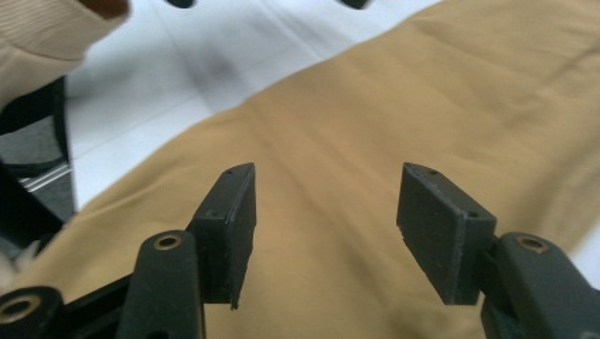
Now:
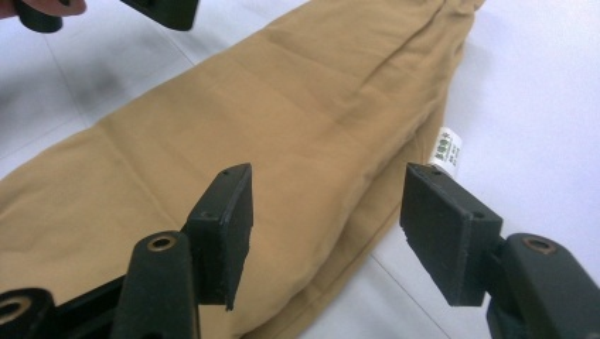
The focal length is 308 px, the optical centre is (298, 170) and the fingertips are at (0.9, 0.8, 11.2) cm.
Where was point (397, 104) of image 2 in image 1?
[578, 111]
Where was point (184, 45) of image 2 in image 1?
[297, 34]
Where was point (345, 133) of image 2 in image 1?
[516, 138]
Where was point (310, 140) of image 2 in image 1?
[473, 142]
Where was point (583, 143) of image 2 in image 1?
out of view
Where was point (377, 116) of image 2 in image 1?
[555, 122]
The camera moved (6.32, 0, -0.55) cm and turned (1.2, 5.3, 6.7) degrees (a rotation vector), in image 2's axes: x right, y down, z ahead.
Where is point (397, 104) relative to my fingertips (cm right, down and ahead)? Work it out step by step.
Same point in image 1: (578, 111)
Lens distortion: small
Corrected for the turn = (578, 111) rotated by (-1.2, -5.3, -6.7) degrees = (521, 94)
Disparity in x = 521 - 397 = 124 px
Pixels from centre = 521 - 298 = 223 px
Depth = (focal length * move right - pixels from centre * move ahead) / disparity = (308 * 6.32 - 223 * (-0.55)) / 124 = (1946.56 - (-122.65)) / 124 = 2069.21 / 124 = 16.7 cm
Right of the camera = (x - centre x) * depth / focal length = (397 - 298) * 16.7 / 308 = 5.4 cm
Down from the camera = (y - centre y) * depth / focal length = (104 - 170) * 16.7 / 308 = -3.6 cm
From the fingertips = (right, down, depth) - fingertips = (5.4, -3.6, 16.7) - (0.9, 0.8, 11.2) = (4.5, -4.4, 5.5) cm
If I closed now, would that point be between the fingertips? no
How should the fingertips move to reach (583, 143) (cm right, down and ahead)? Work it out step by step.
Same point in image 1: out of view, so can't triangulate
Depth by eye ~ 15.6 cm
Right of the camera ~ 14.6 cm
Down from the camera ~ -1.4 cm
From the fingertips = (right, down, depth) - fingertips = (14.6, -1.4, 15.6) - (0.9, 0.8, 11.2) = (13.7, -2.2, 4.4) cm
If I closed now, would that point be between the fingertips? no
